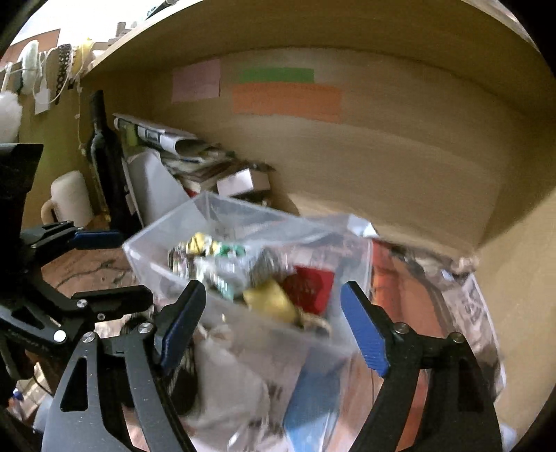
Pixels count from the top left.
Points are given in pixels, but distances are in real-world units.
Euclidean distance the point at [236, 188] to the point at [342, 65]: 27.1 cm
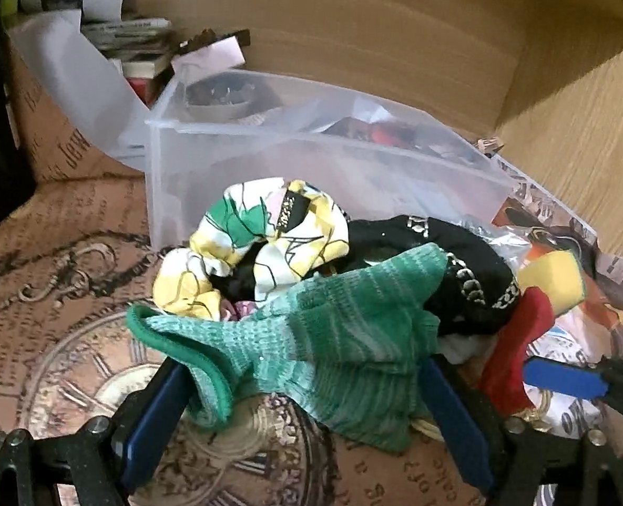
Euclidean distance the point at [138, 453] to the point at [182, 168]: 12.4 cm
